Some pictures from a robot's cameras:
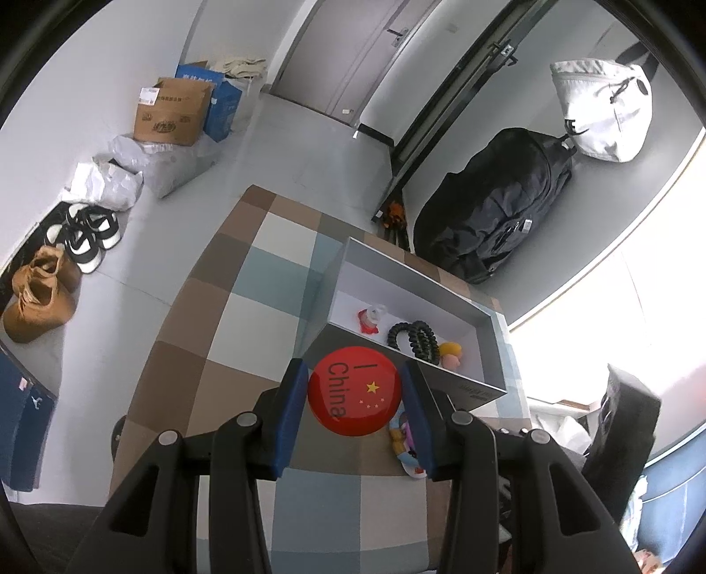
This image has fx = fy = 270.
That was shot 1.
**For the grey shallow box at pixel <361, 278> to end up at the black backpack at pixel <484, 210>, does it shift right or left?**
right

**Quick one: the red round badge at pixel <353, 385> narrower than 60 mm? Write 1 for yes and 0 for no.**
1

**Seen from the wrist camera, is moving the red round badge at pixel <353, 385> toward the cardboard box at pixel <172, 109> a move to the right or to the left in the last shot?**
left

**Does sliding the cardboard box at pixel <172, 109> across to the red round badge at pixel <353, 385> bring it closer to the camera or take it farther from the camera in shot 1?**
closer

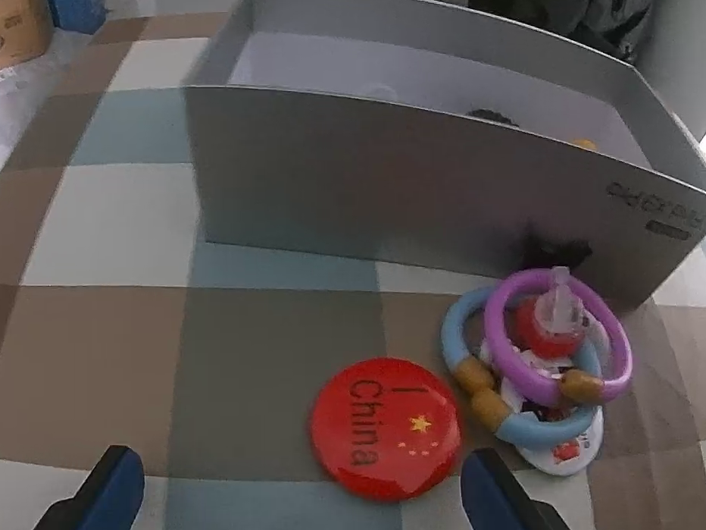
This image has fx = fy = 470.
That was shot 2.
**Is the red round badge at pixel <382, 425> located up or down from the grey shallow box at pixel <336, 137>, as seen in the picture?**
down

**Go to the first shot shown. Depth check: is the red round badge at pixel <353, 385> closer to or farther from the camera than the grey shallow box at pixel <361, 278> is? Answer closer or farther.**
closer

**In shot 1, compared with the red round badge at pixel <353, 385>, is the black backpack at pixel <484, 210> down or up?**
up

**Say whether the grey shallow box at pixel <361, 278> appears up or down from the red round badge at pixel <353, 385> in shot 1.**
up

